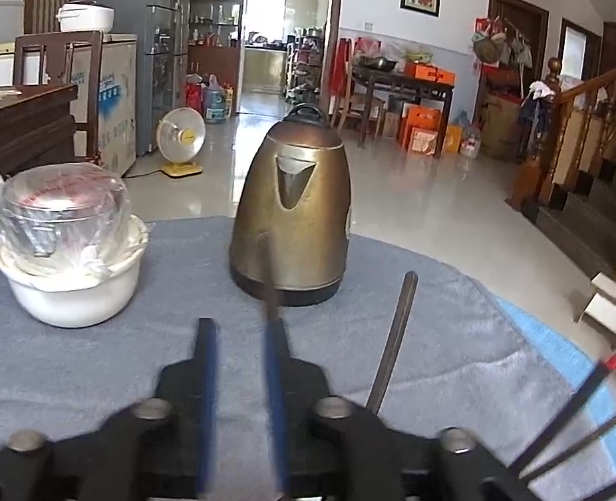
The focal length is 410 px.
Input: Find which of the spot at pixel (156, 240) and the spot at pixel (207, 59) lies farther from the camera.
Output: The spot at pixel (207, 59).
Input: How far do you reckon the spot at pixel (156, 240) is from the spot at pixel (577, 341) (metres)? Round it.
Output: Around 1.8 m.
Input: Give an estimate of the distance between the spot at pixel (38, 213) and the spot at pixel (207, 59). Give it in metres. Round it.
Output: Around 4.2 m.
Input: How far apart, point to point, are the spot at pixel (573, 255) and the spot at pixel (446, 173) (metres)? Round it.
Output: Around 1.5 m.
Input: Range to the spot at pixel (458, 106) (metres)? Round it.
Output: Around 4.4 m.
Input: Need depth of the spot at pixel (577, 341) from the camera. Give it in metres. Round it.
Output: Around 1.5 m.
